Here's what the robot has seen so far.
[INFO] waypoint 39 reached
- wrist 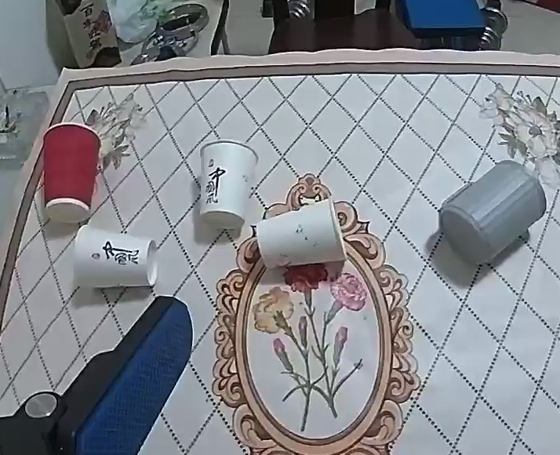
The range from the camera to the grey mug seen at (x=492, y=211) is 18.6 inches.
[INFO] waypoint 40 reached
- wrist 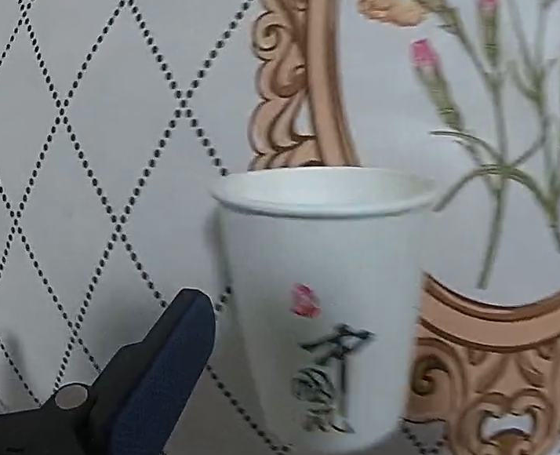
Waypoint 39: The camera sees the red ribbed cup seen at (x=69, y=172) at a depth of 23.1 inches.
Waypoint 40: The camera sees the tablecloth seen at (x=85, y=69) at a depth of 8.2 inches.
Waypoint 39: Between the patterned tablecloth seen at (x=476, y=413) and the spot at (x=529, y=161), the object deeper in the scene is the spot at (x=529, y=161).
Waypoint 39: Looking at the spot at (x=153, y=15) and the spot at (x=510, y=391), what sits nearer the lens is the spot at (x=510, y=391).
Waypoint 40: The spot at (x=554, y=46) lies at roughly 6.4 inches from the camera.
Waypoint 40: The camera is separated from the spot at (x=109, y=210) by 8.4 inches.
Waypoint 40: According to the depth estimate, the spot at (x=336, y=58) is 7.2 inches from the camera.
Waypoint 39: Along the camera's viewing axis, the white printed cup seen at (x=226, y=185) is 21.8 inches out.
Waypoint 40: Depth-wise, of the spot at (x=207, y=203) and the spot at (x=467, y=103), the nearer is the spot at (x=467, y=103).
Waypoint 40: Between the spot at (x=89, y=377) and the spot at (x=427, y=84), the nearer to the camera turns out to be the spot at (x=427, y=84).
